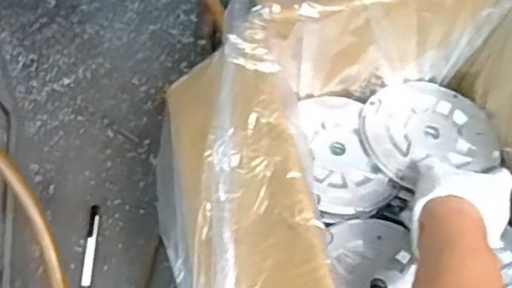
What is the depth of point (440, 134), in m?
0.64
